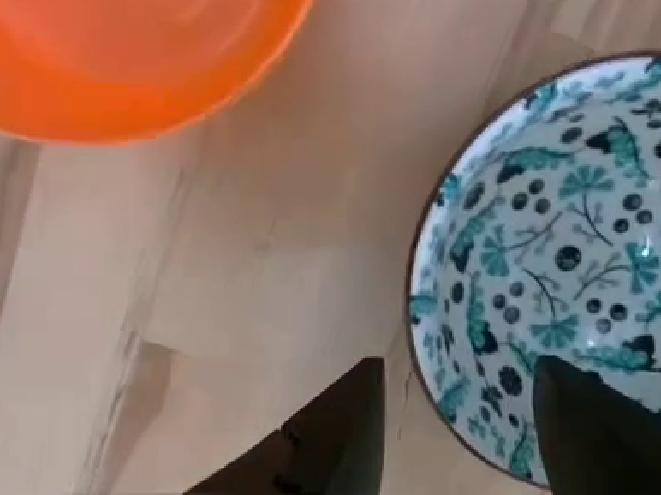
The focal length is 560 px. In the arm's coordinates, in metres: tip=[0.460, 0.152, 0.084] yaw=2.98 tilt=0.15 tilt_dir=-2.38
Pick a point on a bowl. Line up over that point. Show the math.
Bowl: at (629, 249)
Spot straight below the gripper: (438, 319)
Offset right in the image ≈ 0.072 m
Offset up in the image ≈ 0.011 m
Image right, in the arm's axes = (cos(yaw), sin(yaw)) = (cos(2.98), sin(2.98)) = (-0.987, 0.161)
Image up, in the arm's axes = (-sin(yaw), cos(yaw)) = (-0.161, -0.987)
Move = offset right × image right + offset up × image up = 0.072 × (-0.987, 0.161) + 0.011 × (-0.161, -0.987) = (-0.073, 0.001) m
Goal = tip + move = (0.460, 0.152) + (-0.073, 0.001) = (0.387, 0.153) m
Length of the move = √((-0.073)² + 0.001²) = 0.073 m
Already lined up (within 0.02 m)? 0.073 ≥ 0.02, so no
